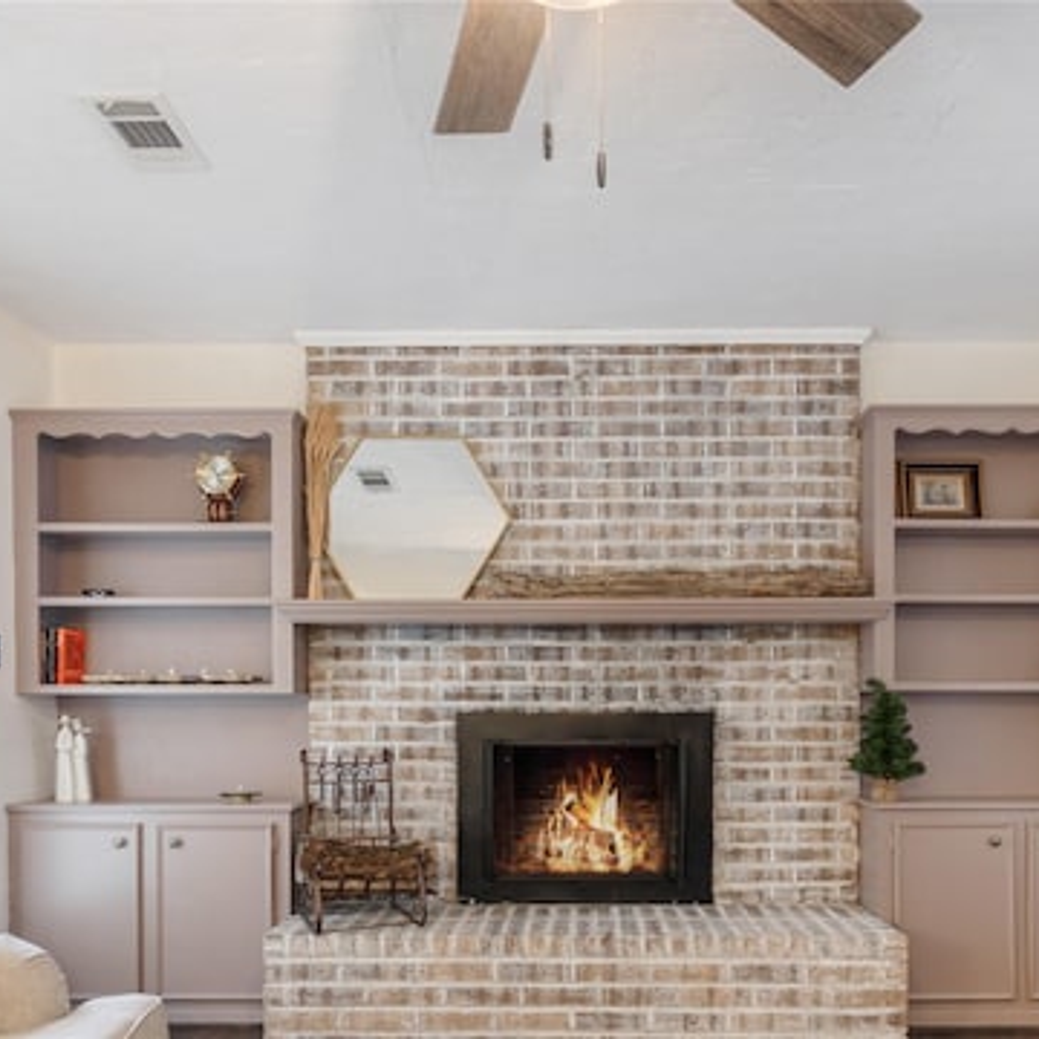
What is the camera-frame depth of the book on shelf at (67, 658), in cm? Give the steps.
Edge pixels: (64, 625), (64, 685)
Actual size across the line of sight ~ 22.0 cm
Apparent size = 685 - 625 = 60 px
Focal length ~ 1200 px
Distance from the camera = focal length * actual size / apparent size = 1200 * 22.0 / 60 = 440.0 cm
